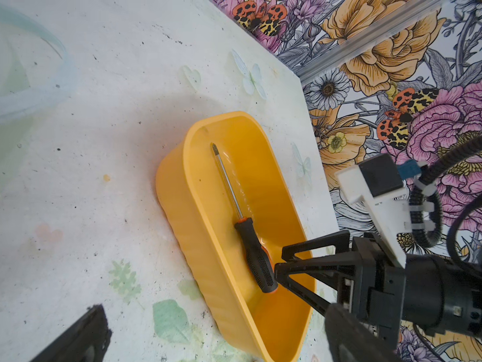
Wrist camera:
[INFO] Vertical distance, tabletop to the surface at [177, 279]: 0 mm
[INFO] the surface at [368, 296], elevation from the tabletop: 145 mm
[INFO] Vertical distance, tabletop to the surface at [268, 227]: 22 mm
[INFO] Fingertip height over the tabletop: 122 mm
